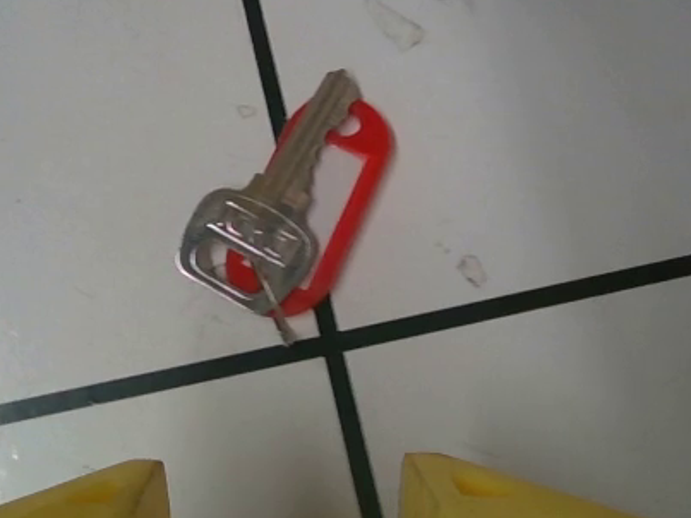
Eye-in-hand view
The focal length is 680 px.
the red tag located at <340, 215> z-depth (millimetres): 137
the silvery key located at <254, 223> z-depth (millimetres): 133
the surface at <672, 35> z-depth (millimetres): 153
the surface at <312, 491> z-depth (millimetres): 124
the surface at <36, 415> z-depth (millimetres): 124
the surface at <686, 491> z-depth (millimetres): 129
